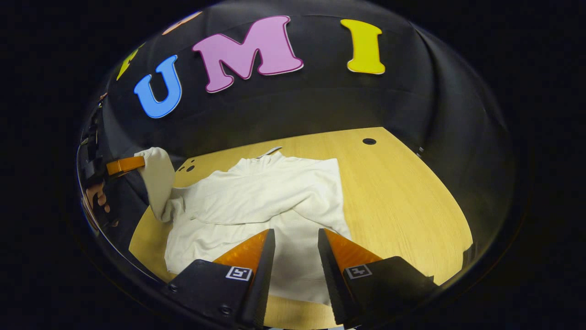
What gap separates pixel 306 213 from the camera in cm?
30.1

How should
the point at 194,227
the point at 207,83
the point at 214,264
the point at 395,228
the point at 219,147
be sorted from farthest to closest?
the point at 219,147, the point at 207,83, the point at 194,227, the point at 395,228, the point at 214,264

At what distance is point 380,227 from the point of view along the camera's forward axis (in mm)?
237

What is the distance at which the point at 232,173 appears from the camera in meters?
0.494

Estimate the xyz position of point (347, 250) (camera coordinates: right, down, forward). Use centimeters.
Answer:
(4.4, 7.6, 9.7)

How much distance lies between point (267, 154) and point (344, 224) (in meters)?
0.426

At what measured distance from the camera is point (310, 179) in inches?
15.01

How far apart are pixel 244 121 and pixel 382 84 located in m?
0.609

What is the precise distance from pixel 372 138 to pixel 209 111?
2.279 feet

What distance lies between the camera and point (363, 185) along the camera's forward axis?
1.129 feet

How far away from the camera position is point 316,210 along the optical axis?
0.991 feet

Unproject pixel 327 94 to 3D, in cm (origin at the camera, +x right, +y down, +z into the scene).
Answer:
(12.6, -31.5, 48.0)

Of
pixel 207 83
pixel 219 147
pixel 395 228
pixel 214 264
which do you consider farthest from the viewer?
pixel 219 147

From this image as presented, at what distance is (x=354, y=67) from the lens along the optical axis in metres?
0.372

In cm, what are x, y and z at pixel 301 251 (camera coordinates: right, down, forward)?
(1.4, 17.2, 22.8)

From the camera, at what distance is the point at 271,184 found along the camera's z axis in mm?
402

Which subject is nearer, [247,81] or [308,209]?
[308,209]

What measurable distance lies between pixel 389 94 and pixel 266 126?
56.5 cm

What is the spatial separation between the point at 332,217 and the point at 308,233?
0.197 feet

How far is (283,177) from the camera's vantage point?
420 mm

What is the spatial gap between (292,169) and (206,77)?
50.9cm

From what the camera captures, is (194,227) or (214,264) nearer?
(214,264)

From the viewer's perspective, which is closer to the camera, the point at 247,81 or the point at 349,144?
the point at 247,81
